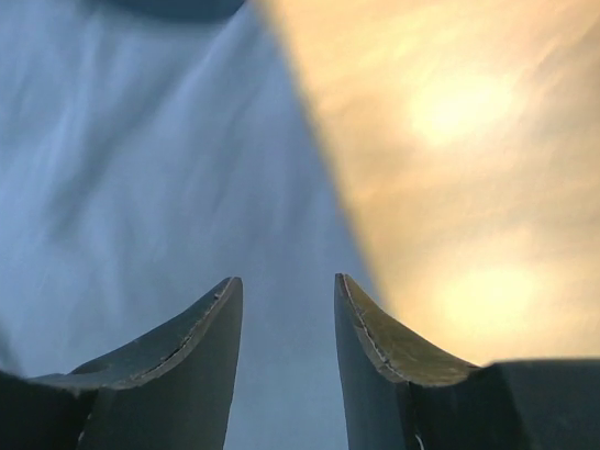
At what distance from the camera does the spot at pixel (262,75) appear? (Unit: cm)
Around 23.1 cm
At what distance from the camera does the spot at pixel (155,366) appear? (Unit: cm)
Around 7.4 cm
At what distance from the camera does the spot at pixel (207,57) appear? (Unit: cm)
Around 23.4 cm
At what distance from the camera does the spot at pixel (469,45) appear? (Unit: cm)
Around 21.0 cm
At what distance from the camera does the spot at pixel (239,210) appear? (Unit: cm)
Around 24.8 cm
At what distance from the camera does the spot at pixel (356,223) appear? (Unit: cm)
Around 23.8 cm
